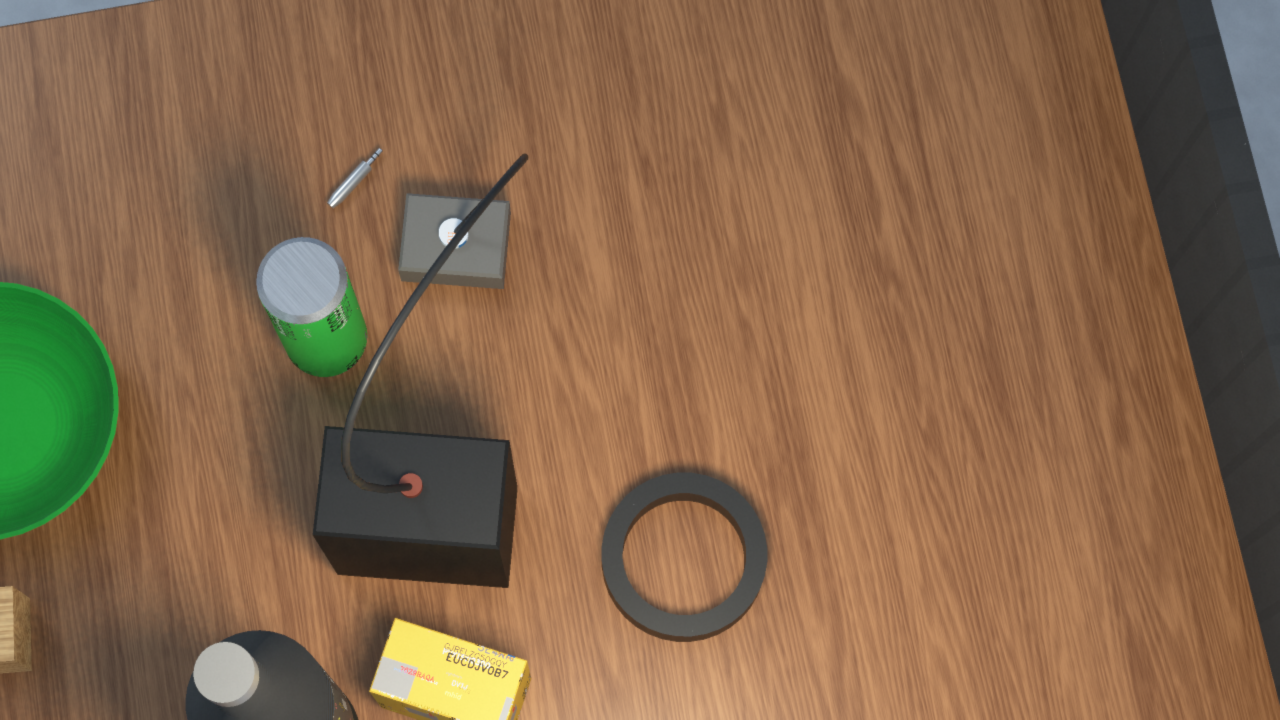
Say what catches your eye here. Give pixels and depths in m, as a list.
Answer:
- plug [352, 180]: 1.596 m
- bottle [263, 682]: 1.255 m

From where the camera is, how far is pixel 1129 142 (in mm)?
1617

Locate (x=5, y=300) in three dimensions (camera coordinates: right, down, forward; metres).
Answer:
(-0.395, -0.037, 1.545)

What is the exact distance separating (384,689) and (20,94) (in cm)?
47.9

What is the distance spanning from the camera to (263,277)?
1448 millimetres

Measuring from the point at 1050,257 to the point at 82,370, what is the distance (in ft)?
2.031

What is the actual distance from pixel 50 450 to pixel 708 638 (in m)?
0.428

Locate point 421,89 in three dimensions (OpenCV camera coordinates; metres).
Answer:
(-0.143, -0.177, 1.621)

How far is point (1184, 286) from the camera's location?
5.142 feet

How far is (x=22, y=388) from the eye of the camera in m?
1.563

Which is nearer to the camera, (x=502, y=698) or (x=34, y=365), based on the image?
(x=502, y=698)

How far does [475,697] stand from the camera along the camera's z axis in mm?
1437

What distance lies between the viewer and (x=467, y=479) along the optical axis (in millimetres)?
1415

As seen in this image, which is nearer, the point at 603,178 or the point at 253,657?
the point at 253,657

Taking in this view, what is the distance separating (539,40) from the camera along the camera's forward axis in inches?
64.19

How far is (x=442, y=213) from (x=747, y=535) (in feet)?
0.921

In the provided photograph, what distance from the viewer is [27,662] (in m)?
1.512

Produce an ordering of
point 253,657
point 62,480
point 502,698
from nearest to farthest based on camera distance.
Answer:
point 253,657, point 502,698, point 62,480
